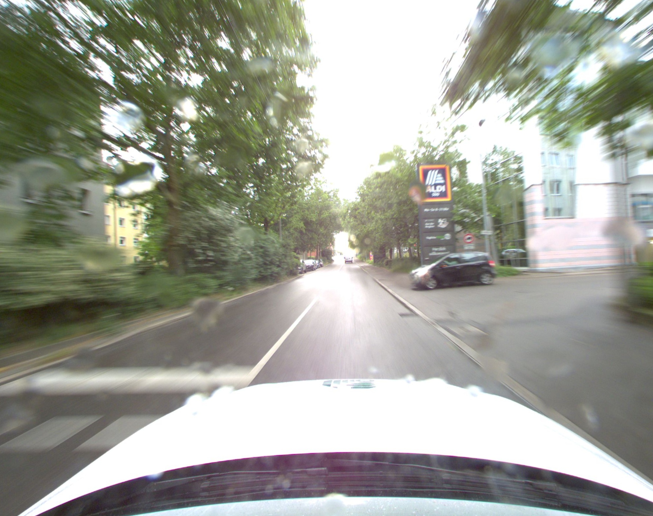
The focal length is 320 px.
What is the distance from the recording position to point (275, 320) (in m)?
8.20

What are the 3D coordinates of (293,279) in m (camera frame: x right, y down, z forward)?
(-2.61, 1.76, 25.94)

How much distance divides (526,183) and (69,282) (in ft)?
76.2

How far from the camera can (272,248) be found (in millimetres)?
22252

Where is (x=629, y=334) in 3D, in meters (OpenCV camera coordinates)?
(4.90, 1.22, 4.85)

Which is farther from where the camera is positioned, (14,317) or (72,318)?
(72,318)

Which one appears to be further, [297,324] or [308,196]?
[308,196]

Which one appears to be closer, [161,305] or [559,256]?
[161,305]

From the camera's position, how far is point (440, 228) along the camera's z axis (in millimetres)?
20792

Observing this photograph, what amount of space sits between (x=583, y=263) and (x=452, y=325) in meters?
18.7

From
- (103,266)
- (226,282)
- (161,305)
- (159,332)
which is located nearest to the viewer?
(103,266)

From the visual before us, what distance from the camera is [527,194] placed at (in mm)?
19895

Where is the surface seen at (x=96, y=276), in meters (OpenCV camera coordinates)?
(-4.65, 0.38, 6.73)

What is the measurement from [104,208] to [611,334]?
26.7m

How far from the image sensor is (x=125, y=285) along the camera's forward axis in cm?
855

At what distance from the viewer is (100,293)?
715 centimetres

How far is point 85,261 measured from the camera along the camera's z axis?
6672mm

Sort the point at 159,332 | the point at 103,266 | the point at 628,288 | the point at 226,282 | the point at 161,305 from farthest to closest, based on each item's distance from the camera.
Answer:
the point at 226,282
the point at 161,305
the point at 159,332
the point at 103,266
the point at 628,288

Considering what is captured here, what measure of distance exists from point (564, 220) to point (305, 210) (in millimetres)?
46395

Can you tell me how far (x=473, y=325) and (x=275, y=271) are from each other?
14.8 meters

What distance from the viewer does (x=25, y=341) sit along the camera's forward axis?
5.71 meters

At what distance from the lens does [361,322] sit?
7626mm

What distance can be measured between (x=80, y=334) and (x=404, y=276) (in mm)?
18645
